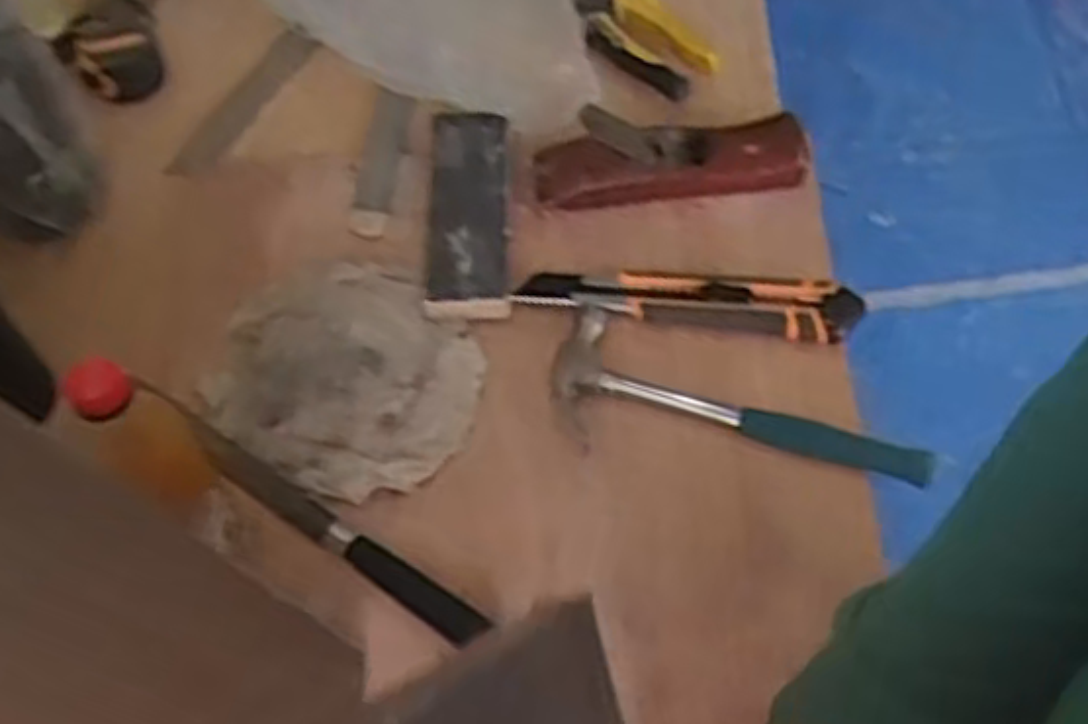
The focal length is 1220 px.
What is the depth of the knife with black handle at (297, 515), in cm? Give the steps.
Edge pixels: (135, 385), (477, 637)
Physical span ≈ 26.9 cm
Span in pixels = √((477 − 135)² + (637 − 385)²) = 425 px
Depth = focal length × physical span ÷ span in pixels = 1220 × 26.9 ÷ 425 = 77.2 cm
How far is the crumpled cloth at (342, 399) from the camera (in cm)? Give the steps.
Edge pixels: (237, 313), (450, 461)
Physical span ≈ 17.4 cm
Span in pixels = √((450 − 237)² + (461 − 313)²) = 259 px
Depth = focal length × physical span ÷ span in pixels = 1220 × 17.4 ÷ 259 = 82.0 cm
